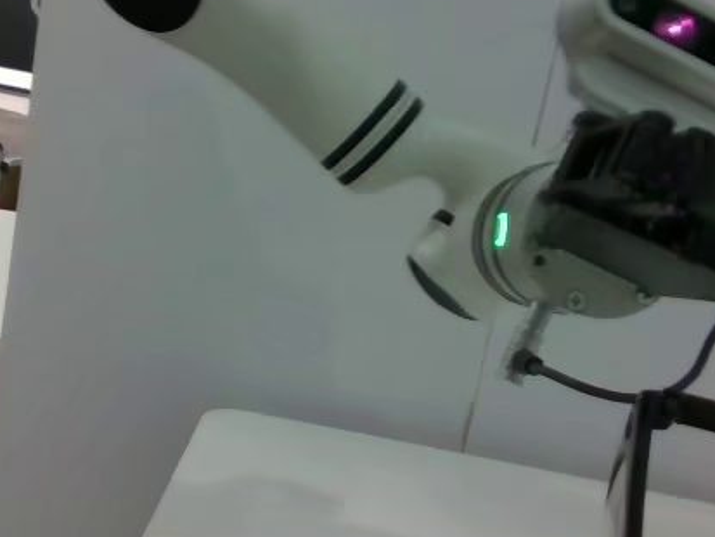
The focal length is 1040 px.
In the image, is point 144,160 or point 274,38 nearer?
point 274,38

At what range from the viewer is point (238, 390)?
0.850m

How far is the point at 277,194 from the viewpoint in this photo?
2.657ft

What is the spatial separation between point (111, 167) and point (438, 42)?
0.874 ft

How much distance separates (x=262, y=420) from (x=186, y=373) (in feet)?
0.256

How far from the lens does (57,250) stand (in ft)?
2.695

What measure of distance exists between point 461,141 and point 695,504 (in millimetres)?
493

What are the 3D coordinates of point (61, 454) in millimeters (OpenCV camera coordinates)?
(-242, 152, 865)

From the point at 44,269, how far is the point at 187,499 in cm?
26.0

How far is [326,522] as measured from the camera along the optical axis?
0.679 metres

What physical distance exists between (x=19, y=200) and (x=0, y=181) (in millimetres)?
1097

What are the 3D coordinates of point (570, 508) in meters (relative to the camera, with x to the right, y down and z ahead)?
(0.160, 0.181, 0.796)

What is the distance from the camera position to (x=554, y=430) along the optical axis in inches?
33.80

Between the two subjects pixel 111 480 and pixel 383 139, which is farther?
pixel 111 480

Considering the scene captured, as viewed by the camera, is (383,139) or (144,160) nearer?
(383,139)

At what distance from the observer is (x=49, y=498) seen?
0.874 metres

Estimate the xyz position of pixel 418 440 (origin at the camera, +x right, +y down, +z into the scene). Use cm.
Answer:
(5.0, 14.1, 86.1)

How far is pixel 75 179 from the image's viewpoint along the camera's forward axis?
80.8cm

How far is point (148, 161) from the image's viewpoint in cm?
80.4

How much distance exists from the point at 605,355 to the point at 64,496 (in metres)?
0.456

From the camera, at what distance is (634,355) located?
83.9cm
